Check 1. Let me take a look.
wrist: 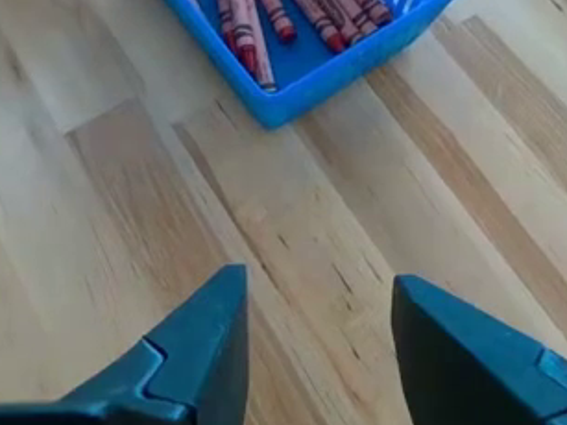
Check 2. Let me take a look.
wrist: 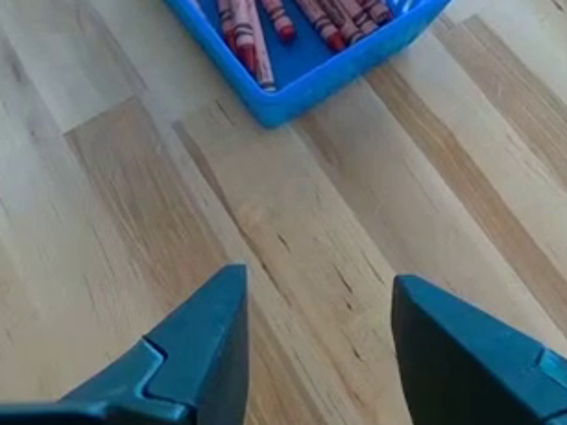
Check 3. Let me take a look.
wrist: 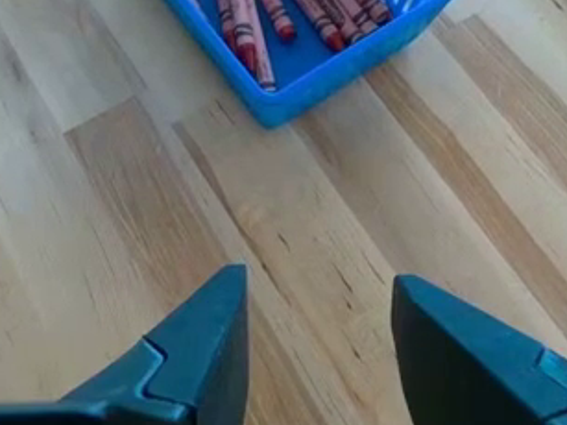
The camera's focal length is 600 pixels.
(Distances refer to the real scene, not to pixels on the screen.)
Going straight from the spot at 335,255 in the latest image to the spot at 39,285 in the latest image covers 0.124 m.
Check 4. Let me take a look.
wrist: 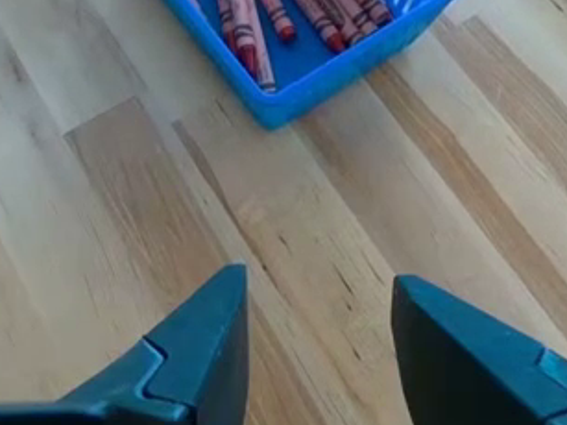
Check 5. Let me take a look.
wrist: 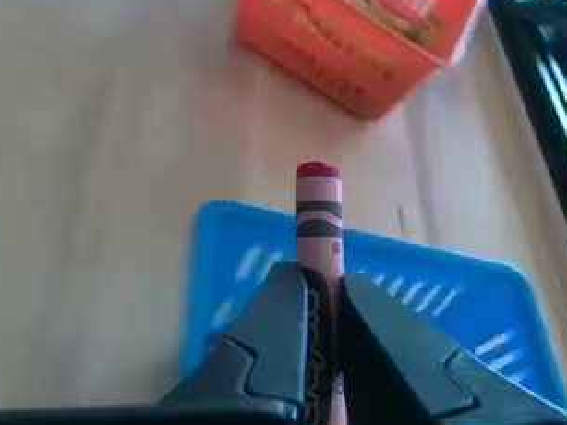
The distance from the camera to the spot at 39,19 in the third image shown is 0.290 m.
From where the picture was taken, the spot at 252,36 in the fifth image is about 0.304 m away.
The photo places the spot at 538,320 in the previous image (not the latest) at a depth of 0.254 m.
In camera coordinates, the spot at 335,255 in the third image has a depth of 0.259 m.
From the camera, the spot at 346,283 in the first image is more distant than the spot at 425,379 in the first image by 0.166 m.
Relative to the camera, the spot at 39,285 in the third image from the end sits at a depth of 0.250 m.
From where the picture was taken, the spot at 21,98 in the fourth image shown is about 0.276 m away.
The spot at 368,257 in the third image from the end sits 0.259 m from the camera.
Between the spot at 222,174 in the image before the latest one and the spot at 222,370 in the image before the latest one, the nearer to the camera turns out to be the spot at 222,370 in the image before the latest one.
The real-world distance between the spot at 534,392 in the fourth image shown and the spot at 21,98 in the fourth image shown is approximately 0.268 m.
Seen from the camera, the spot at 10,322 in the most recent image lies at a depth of 0.185 m.
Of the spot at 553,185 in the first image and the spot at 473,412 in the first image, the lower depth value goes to the spot at 473,412 in the first image.
